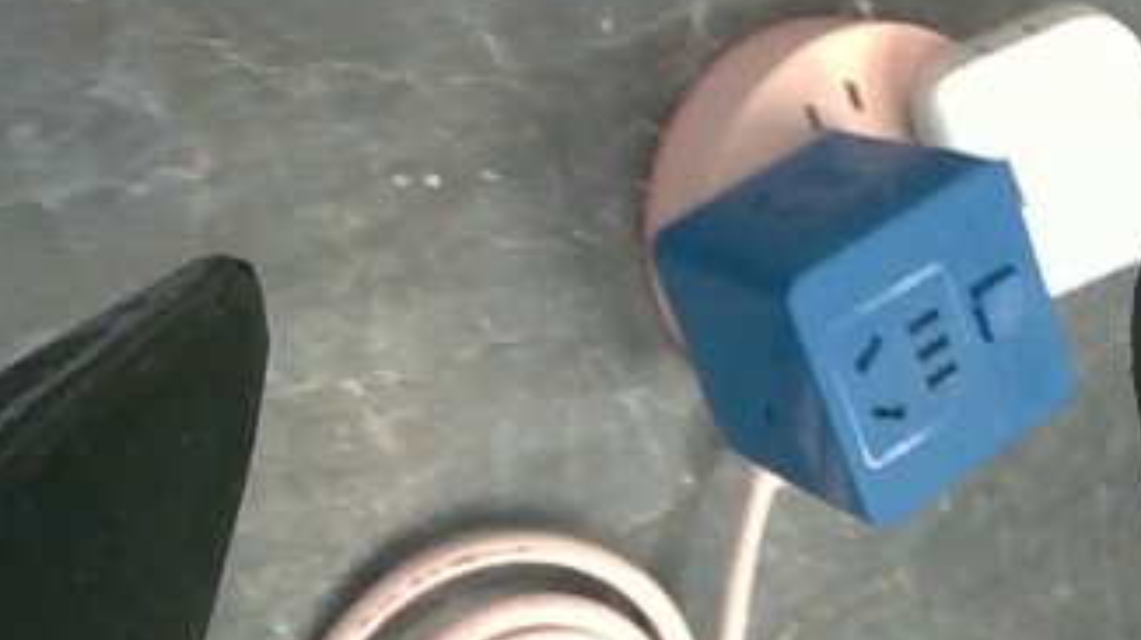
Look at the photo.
- Is the blue cube located at 855,292 narrower than 10 centimetres or not? Write 1 for yes and 0 for no.
- 1
- For the white adapter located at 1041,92, the stationary target, which direction must the blue cube located at 855,292 be moved horizontally in the image?
- Right
- which way does the blue cube located at 855,292 move in the image to get to the white adapter, up or down?
- Up
